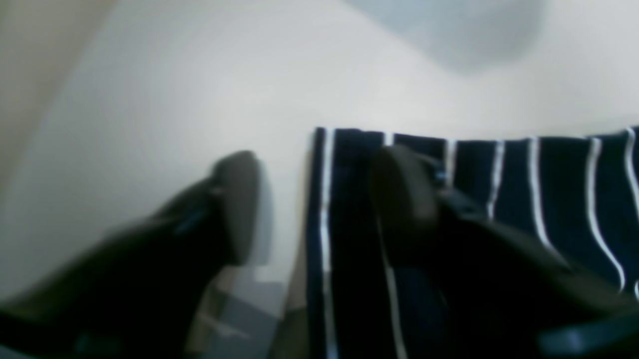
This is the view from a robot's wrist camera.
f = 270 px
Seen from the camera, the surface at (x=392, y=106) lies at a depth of 12 cm.
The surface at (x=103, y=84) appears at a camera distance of 11 cm.
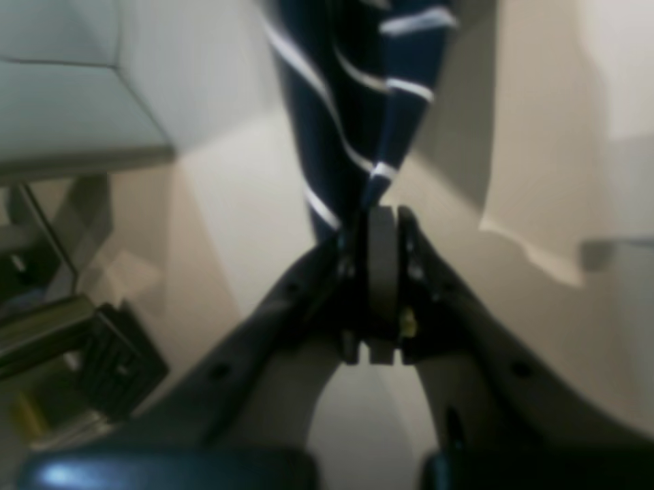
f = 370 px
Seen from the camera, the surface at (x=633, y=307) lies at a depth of 14 cm.
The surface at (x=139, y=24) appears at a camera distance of 33 cm.
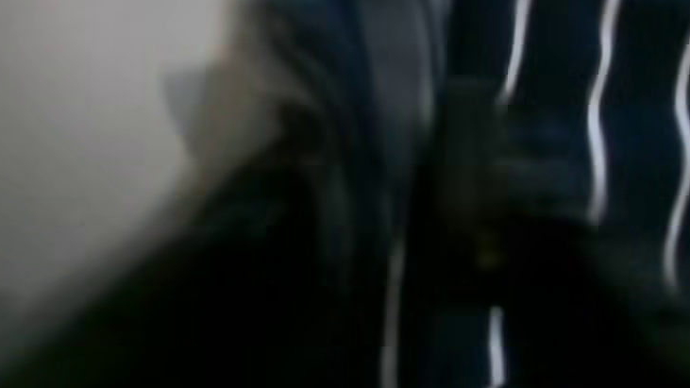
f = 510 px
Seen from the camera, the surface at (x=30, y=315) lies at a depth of 10 cm.
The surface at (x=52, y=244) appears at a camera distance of 10 cm.
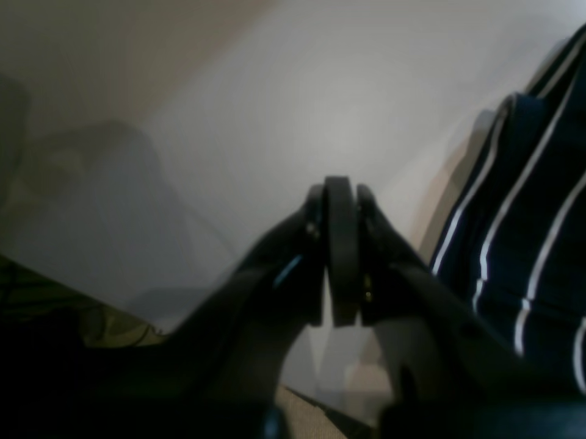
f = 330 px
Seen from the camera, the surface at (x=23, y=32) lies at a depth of 24 cm.
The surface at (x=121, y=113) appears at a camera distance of 22 cm.
